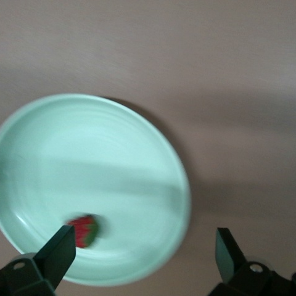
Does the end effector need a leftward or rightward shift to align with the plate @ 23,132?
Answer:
left
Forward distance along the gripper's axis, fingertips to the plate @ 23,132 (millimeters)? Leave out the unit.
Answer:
76
